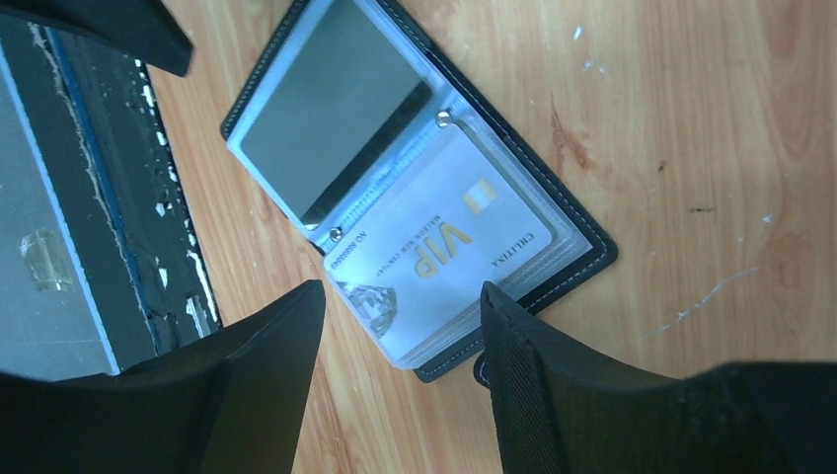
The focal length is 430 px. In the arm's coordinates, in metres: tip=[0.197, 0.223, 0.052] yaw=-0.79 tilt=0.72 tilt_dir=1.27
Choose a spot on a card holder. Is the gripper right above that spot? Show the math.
Card holder: at (411, 185)
Where the gripper would land: (417, 274)
Gap right in the image ≈ -0.004 m
Gap up in the image ≈ 0.035 m
Image right, in the arm's axes = (cos(yaw), sin(yaw)) = (cos(-0.79), sin(-0.79)) = (0.704, -0.710)
Image up, in the arm's axes = (-sin(yaw), cos(yaw)) = (0.710, 0.704)
Move = gap right * image right + gap up * image up = -0.004 * (0.704, -0.710) + 0.035 * (0.710, 0.704) = (0.022, 0.027) m
Goal = tip + move = (0.197, 0.223) + (0.022, 0.027) = (0.219, 0.250) m
Length of the move = sqrt(0.022^2 + 0.027^2) = 0.035 m
Lined up (within 0.02 m)? 0.035 >= 0.02, so no
